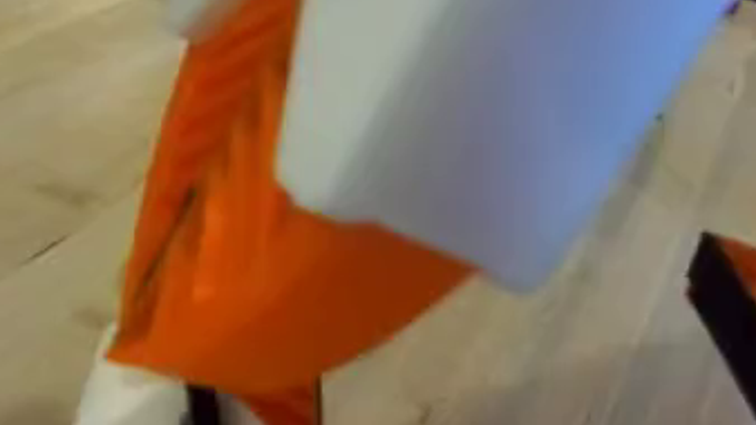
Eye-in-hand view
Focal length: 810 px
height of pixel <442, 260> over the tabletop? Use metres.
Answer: 0.234 m.
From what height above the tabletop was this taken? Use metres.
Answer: 0.284 m.
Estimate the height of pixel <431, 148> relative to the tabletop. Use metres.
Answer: 0.247 m.
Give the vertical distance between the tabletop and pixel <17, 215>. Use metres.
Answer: 0.000 m.
